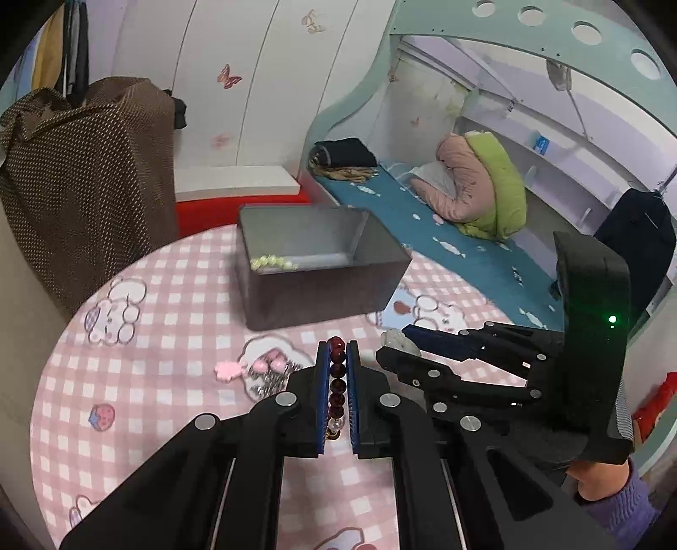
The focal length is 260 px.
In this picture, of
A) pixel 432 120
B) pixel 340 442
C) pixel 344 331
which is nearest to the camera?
pixel 340 442

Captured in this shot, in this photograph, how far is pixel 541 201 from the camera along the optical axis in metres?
1.260

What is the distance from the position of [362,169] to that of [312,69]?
657 millimetres

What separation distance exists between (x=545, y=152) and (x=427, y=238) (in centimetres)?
113.0

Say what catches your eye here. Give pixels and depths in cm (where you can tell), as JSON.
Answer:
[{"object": "pendant", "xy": [398, 339], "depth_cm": 19.6}, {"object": "dark red bead bracelet", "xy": [337, 372]}, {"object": "grey box", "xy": [317, 296], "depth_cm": 21.2}]

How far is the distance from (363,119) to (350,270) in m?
1.563

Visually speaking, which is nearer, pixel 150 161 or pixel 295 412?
pixel 295 412

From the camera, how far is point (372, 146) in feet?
5.133

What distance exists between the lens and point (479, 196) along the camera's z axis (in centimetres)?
119.1

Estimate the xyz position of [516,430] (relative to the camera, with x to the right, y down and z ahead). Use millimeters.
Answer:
(79, 66, 85)

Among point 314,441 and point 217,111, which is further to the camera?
point 217,111

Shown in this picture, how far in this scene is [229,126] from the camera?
109.9 cm

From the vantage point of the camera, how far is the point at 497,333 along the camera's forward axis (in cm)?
17.3

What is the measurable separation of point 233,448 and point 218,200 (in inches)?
45.65

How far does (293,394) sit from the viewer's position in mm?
82

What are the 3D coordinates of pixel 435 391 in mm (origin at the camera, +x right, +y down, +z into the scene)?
(51, 58, 126)

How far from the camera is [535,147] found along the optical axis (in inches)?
45.68

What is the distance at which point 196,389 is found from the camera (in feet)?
0.526
